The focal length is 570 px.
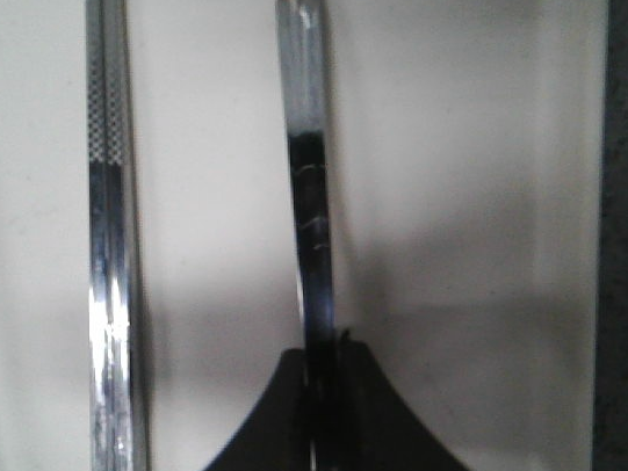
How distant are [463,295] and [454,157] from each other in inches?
1.15

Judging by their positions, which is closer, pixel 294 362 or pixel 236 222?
pixel 294 362

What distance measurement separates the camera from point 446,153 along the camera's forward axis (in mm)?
119

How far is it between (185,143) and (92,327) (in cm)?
4.8

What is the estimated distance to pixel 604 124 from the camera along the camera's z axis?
0.380 feet

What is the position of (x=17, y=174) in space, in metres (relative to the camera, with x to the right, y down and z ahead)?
(-0.067, -0.014, 0.130)

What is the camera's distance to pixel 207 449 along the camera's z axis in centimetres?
13.4

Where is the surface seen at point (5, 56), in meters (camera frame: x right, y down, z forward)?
(-0.068, -0.039, 0.127)

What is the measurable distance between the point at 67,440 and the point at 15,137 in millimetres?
72

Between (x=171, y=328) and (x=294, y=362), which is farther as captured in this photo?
(x=171, y=328)

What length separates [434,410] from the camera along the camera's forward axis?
0.126 meters

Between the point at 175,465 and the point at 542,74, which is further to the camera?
the point at 175,465

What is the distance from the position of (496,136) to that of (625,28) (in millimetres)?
32

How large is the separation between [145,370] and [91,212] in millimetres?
38

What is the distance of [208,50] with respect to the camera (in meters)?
0.122

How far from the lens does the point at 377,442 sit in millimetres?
79

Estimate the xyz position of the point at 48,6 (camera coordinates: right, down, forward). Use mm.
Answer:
(-57, -49, 124)

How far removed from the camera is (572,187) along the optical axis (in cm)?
11.5

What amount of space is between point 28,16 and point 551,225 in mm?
119

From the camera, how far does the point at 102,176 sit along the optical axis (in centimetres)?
12.6

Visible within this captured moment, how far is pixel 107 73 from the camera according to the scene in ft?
0.405
